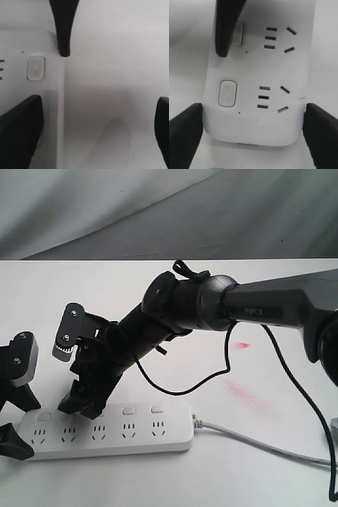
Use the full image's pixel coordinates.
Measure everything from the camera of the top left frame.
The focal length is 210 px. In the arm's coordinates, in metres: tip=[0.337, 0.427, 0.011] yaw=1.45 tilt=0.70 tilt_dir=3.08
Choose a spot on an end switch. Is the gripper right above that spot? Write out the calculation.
End switch: pixel (35, 68)
Going straight down, the gripper lands at: (99, 124)
Gap right in the picture ~ -0.040 m
Gap up in the picture ~ 0.031 m
Picture right, in the arm's axes = (cos(yaw), sin(yaw)) = (cos(1.45), sin(1.45)) = (0.121, 0.993)
Picture up, in the arm's axes = (-sin(yaw), cos(yaw)) = (-0.993, 0.121)
Move = gap right * picture right + gap up * picture up = -0.040 * (0.121, 0.993) + 0.031 * (-0.993, 0.121) = (-0.036, -0.036) m
Target = tip + move = (0.337, 0.427) + (-0.036, -0.036) = (0.301, 0.391) m
Length of the move = sqrt((-0.036)**2 + (-0.036)**2) = 0.051 m
Lined up (within 0.02 m)? 0.051 >= 0.02, so no
